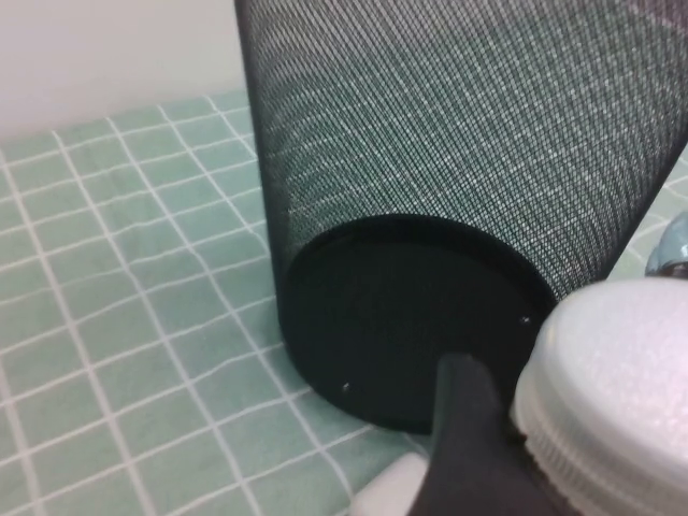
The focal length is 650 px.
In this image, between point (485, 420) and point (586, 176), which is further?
point (586, 176)

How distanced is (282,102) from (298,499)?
0.664 feet

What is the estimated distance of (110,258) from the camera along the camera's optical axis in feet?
1.541

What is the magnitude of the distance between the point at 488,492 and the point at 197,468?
31.4 cm

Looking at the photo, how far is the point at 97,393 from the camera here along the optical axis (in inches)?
15.27

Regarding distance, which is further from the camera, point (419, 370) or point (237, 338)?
point (237, 338)

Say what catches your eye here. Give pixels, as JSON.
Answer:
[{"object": "cap", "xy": [613, 399]}]

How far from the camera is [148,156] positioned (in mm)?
562

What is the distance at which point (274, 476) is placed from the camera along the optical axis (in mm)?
350

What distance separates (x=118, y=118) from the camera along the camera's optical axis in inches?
23.79

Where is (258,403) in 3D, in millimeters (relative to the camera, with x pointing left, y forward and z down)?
(48, 382, 80)

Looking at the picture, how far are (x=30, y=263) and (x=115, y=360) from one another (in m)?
0.118

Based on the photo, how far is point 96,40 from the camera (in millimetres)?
567

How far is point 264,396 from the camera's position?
0.386 m

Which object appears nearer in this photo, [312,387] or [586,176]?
[586,176]

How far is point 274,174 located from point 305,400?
5.50 inches

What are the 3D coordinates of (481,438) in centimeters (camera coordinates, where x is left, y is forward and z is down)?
(-1.7, 8.0, 2.1)

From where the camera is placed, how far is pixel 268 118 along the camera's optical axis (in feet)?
0.970
